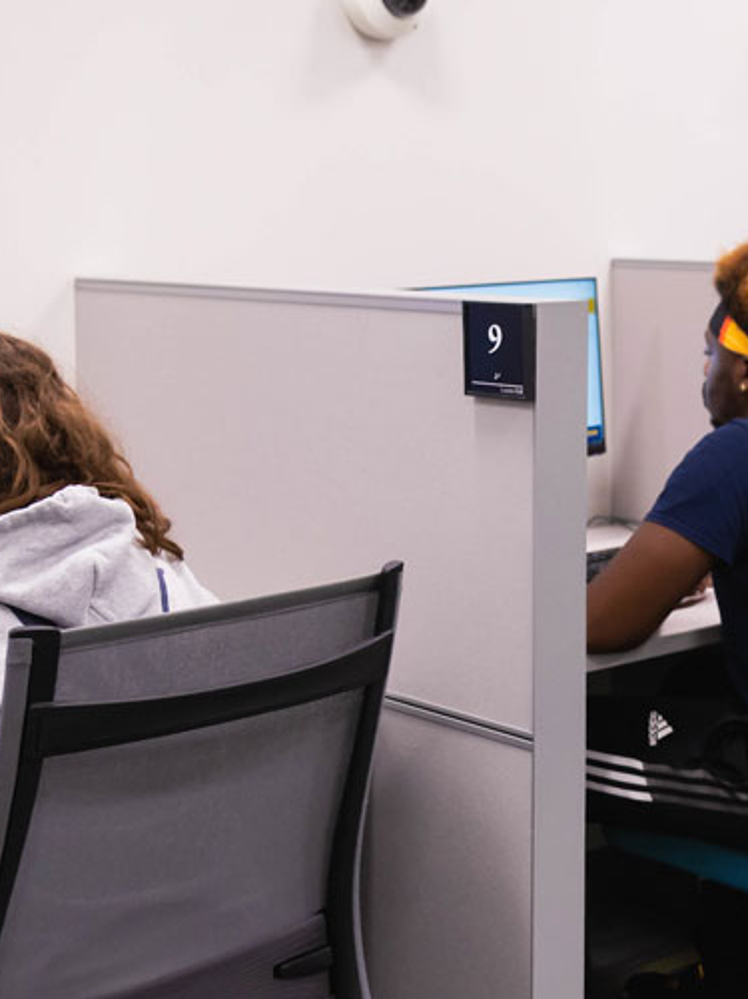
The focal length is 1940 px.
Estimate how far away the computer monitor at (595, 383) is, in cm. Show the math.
Endpoints: (415, 289), (598, 288)
Actual span ≈ 30.1 cm
Apparent span = √((598 - 415)² + (289 - 288)²) = 183 px
Distance = focal length · actual span / apparent span = 1940 · 30.1 / 183 = 319.1 cm
